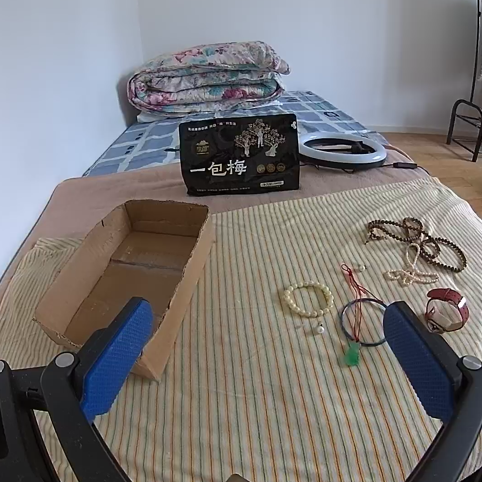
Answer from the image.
How long does the black snack bag measure from end to end?
around 23.2 cm
width of the black snack bag?
around 15.1 cm
Camera distance of the cardboard box seen at (149, 249)?
around 41.7 cm
